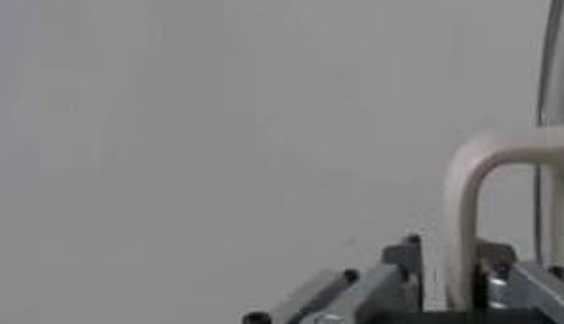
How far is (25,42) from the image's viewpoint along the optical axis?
1.777ft

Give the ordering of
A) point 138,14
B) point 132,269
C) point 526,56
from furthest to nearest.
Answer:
point 132,269 > point 138,14 > point 526,56

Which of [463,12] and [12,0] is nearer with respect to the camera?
[463,12]

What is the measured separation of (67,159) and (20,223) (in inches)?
2.68

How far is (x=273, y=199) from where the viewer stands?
533 millimetres

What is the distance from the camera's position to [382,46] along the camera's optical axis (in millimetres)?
495

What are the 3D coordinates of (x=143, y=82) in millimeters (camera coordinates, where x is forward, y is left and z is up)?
(532, 107, 65)

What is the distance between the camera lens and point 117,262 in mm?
564

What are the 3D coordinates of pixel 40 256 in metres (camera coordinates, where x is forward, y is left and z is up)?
(0.574, 0.192, -0.075)

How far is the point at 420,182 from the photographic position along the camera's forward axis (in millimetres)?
511

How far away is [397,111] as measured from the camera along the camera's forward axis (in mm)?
503

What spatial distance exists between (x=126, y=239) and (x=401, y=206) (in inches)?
8.96

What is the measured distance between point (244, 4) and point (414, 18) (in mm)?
136

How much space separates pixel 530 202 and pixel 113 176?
1.131ft

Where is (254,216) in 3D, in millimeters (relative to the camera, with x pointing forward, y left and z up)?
(538, 20, -44)

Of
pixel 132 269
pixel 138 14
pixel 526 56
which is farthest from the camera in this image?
pixel 132 269

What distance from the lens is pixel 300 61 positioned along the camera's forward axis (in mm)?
508

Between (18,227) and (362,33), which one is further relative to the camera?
(18,227)

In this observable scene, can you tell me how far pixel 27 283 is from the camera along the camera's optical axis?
58.0cm

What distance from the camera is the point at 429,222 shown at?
516 mm

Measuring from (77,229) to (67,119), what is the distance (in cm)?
9.1

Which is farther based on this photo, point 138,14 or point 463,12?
point 138,14

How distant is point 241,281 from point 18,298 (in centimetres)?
18.5
